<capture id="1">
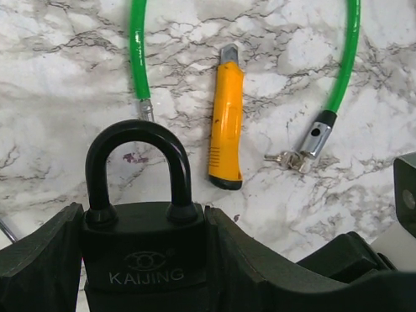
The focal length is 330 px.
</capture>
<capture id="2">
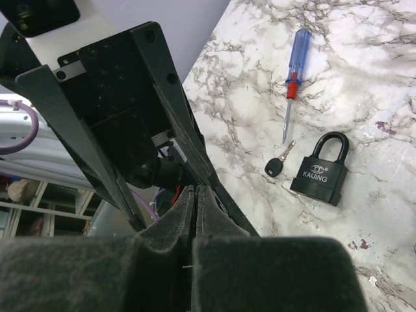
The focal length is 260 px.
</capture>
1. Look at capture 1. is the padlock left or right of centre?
left
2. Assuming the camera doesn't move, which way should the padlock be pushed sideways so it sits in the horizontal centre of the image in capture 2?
left
